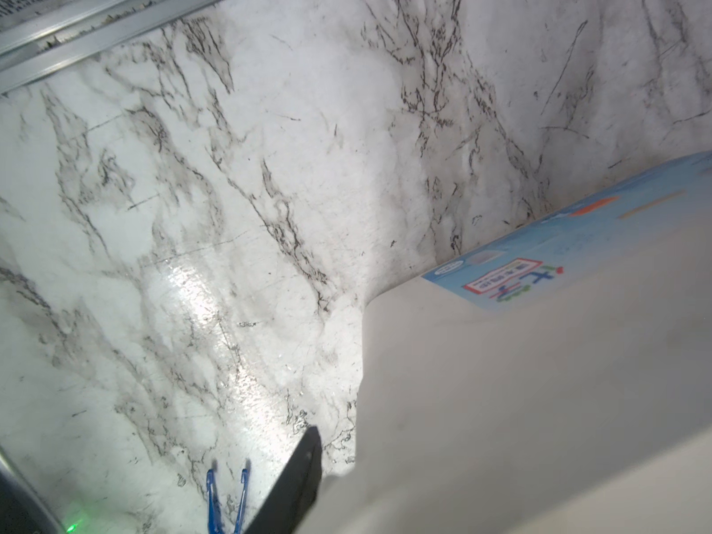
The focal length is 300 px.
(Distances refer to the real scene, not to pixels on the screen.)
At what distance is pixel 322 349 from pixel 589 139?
0.770ft

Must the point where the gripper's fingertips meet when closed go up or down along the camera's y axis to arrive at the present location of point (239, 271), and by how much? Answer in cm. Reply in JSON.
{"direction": "up", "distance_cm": 5.0}

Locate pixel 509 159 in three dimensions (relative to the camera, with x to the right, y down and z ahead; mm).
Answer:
(107, -69, 205)

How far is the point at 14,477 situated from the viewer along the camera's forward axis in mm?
205

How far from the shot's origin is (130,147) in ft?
0.606

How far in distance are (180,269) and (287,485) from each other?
6.58 inches

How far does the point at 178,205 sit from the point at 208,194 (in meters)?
0.019

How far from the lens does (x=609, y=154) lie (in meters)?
0.211

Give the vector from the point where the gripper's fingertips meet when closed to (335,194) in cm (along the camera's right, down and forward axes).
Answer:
(-1.5, -9.7, 10.5)

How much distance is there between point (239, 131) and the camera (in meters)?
0.188

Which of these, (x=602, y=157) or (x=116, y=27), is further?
(x=602, y=157)

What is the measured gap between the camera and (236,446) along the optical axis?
216 mm

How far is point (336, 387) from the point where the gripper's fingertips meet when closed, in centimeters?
12.8

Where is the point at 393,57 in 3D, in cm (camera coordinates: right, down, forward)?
(2.4, -12.3, 19.0)

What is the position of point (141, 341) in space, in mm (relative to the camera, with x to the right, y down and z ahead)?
(-142, 46, 200)

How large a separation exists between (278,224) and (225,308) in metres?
0.064

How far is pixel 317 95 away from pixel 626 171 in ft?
0.742

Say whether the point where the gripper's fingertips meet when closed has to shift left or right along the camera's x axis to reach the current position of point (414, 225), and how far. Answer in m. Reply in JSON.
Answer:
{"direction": "right", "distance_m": 0.038}

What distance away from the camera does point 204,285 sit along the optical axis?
0.199 meters

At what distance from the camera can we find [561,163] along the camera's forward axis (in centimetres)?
20.8

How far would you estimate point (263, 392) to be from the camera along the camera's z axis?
0.213 metres

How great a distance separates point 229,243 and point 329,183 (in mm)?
75

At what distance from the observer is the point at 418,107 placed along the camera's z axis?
195 mm

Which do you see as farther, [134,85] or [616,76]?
[616,76]

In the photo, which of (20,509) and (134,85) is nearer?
(134,85)
